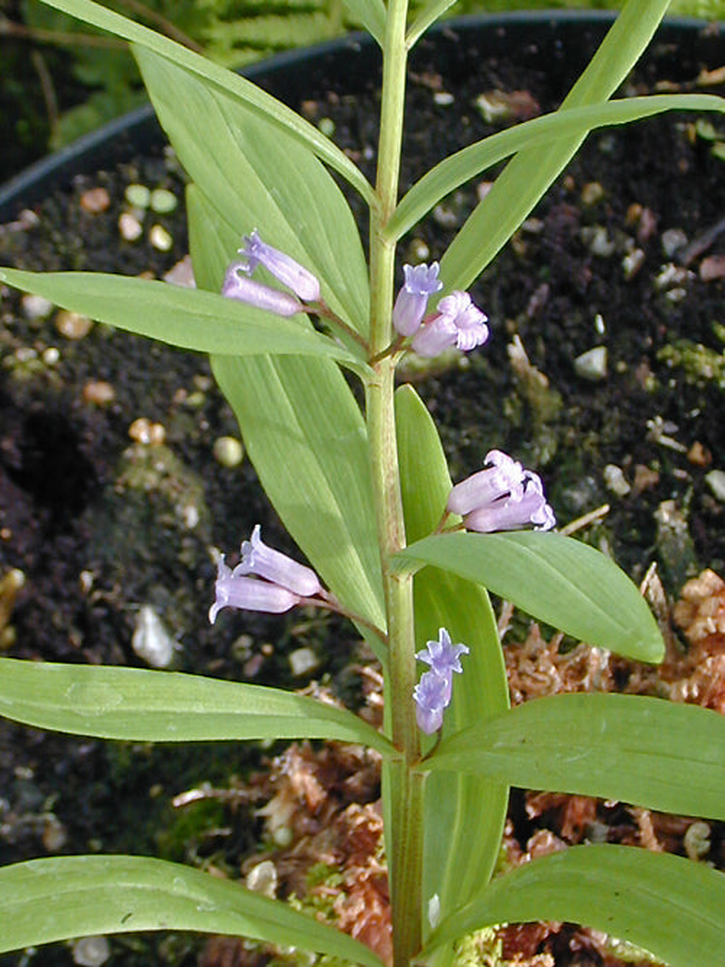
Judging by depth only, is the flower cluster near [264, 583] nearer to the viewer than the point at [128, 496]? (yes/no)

Yes

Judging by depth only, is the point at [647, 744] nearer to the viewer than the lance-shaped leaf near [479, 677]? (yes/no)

Yes

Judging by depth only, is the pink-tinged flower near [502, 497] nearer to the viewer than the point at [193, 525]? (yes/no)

Yes

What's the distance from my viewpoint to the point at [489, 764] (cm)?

~23.0 centimetres

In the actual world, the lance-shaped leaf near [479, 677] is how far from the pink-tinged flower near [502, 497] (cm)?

~3.6 centimetres

